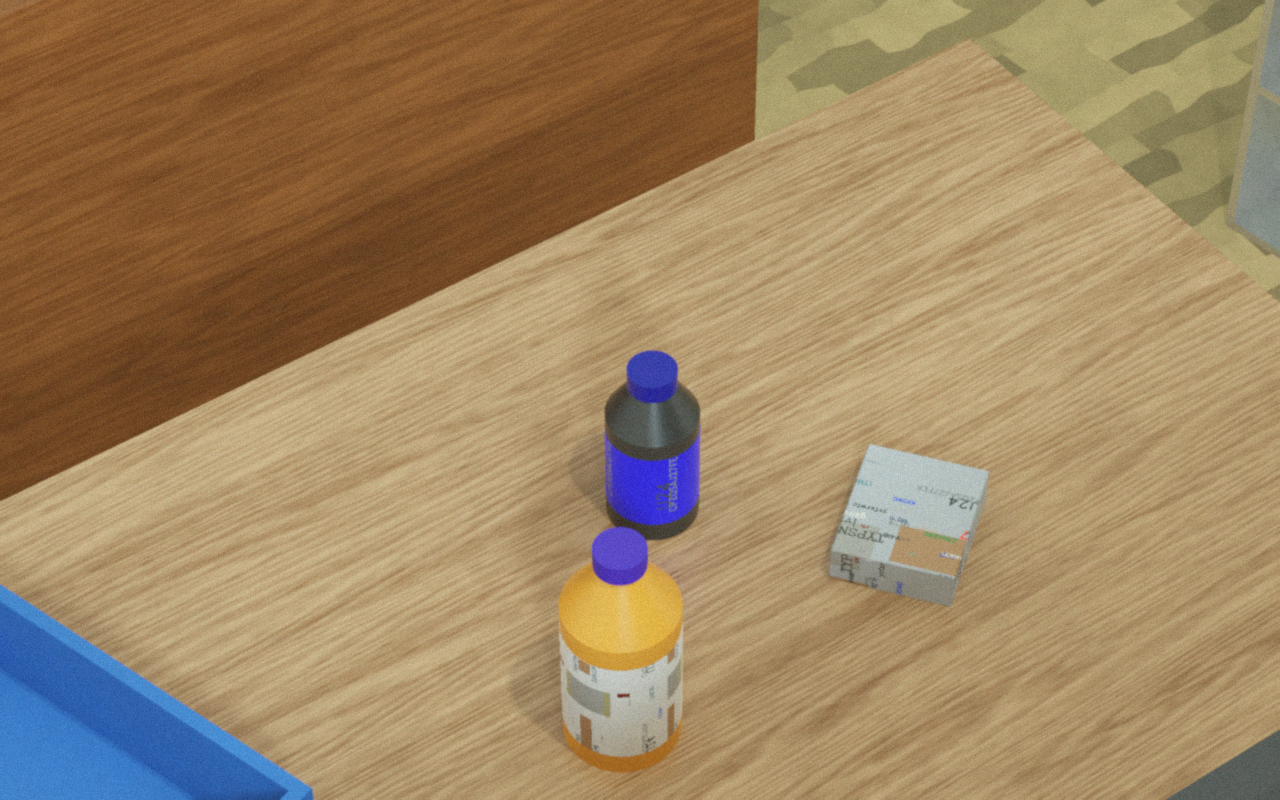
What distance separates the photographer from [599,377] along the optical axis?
1986 mm

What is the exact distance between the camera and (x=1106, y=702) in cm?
180.9

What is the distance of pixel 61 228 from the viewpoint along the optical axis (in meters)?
2.178

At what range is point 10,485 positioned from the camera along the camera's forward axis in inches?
90.91

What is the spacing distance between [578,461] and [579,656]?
24.6cm

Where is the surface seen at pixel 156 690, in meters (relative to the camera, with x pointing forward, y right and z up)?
(1.724, -0.264, -0.159)

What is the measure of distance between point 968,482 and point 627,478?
8.12 inches

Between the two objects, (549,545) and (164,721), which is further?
(549,545)

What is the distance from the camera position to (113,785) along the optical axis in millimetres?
1770

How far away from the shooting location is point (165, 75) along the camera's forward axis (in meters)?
2.146

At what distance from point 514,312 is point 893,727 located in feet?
1.319

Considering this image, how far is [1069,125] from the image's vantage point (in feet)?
7.036

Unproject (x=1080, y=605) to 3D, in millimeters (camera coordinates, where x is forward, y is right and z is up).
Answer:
(1858, 260, -121)

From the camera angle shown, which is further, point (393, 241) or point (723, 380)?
point (393, 241)

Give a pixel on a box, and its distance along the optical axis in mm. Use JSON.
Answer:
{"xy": [909, 525], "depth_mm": 1866}

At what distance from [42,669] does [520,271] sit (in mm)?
439

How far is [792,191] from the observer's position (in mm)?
2102
